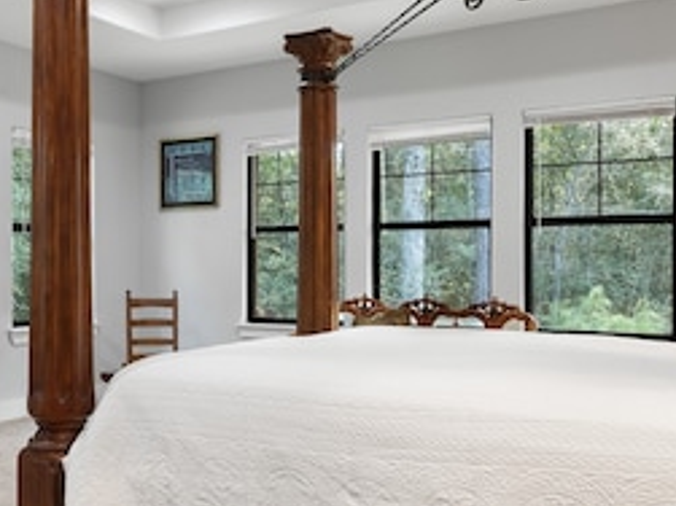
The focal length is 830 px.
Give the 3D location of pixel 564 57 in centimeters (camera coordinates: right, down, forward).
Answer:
(132, -117, 530)

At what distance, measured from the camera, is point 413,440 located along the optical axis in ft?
6.59

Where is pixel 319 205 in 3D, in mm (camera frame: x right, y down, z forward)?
(-108, -221, 3969)

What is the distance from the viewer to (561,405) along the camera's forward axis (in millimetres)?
1957

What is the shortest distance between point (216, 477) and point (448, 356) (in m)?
0.90

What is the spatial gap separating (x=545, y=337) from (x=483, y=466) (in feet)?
5.14

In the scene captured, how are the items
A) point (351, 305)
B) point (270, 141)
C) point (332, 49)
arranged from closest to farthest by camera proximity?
point (332, 49) < point (351, 305) < point (270, 141)

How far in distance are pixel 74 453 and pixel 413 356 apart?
1117mm

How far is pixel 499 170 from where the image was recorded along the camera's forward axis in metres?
5.46

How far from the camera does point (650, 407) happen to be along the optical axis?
1.91 m

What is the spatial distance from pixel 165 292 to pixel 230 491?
14.9 ft

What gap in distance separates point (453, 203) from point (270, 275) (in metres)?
1.50

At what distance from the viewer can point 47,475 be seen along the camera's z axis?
247 centimetres

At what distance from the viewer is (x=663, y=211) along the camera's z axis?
202 inches

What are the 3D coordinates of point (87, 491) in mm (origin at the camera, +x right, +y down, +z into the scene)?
(-748, 710, 2378)

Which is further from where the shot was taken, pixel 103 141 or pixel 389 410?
pixel 103 141

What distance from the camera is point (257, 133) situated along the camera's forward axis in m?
6.29

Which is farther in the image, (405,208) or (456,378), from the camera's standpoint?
(405,208)

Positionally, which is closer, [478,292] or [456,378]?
[456,378]

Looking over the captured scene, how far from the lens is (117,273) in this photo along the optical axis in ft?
21.4

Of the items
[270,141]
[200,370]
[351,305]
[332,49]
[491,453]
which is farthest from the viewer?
[270,141]

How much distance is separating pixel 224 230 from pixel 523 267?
7.42 feet

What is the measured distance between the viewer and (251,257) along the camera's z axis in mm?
6333
